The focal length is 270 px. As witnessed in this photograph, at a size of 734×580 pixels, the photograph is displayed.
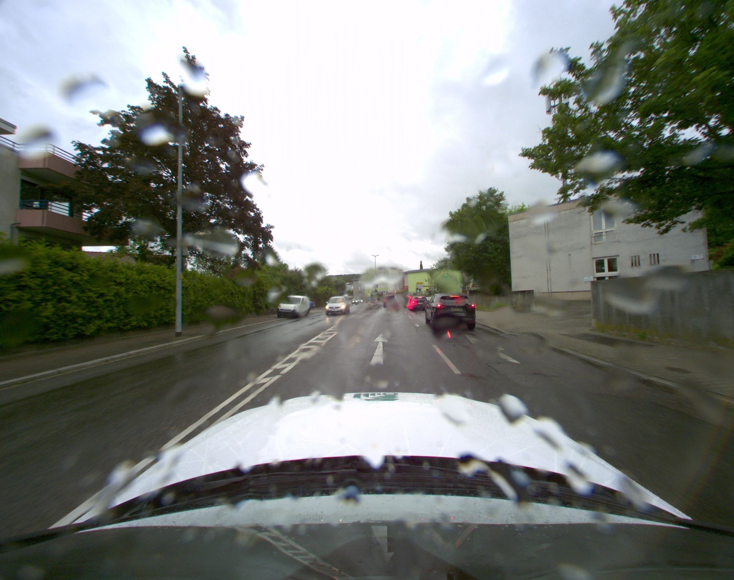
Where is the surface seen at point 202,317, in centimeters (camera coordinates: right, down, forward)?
(-912, 157, 1478)

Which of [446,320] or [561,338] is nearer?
[561,338]

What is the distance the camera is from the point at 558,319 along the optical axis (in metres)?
13.3

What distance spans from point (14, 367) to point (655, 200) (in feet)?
69.1

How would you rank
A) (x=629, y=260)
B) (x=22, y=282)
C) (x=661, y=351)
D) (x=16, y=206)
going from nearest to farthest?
(x=661, y=351) → (x=22, y=282) → (x=16, y=206) → (x=629, y=260)

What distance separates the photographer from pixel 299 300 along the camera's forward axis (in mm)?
22811

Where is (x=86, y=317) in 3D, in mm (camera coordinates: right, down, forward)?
(-9395, 949, 9033)

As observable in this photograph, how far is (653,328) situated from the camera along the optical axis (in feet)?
24.5

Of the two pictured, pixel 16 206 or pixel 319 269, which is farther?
pixel 319 269

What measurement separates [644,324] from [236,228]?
61.8ft

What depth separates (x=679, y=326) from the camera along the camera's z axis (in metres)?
6.82

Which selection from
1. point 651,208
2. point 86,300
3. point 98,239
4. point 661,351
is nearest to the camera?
point 661,351

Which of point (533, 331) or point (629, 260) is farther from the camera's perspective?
point (629, 260)

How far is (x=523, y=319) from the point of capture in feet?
47.3

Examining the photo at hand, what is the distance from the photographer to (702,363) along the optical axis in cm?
527

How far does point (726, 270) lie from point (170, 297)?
17.9 metres

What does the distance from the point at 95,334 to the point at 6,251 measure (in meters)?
3.27

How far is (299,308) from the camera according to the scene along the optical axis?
2138 centimetres

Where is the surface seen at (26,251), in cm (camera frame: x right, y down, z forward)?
(-987, -104, 784)

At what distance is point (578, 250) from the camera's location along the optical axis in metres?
24.0

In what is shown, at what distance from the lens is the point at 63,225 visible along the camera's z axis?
13.9 meters

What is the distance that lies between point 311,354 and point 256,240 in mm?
13595

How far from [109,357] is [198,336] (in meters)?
3.77
